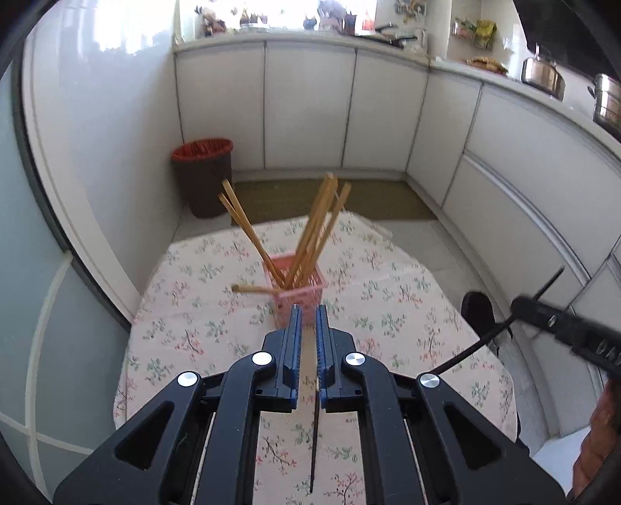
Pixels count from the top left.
<question>How much distance separates the camera from the spot at pixel (336, 252)? (in cm)</question>
<answer>49.9</answer>
<question>depth of the spot at pixel (361, 56)
(in cm)</question>
<answer>78.6</answer>
<question>Is the spot at pixel (169, 180) farther from the camera than the spot at pixel (324, 259), or is it the other way around?</question>
<answer>spot at pixel (169, 180)</answer>
<question>Of the spot at pixel (422, 131) and the spot at pixel (293, 283), which has the smaller depth?</question>
<answer>spot at pixel (293, 283)</answer>
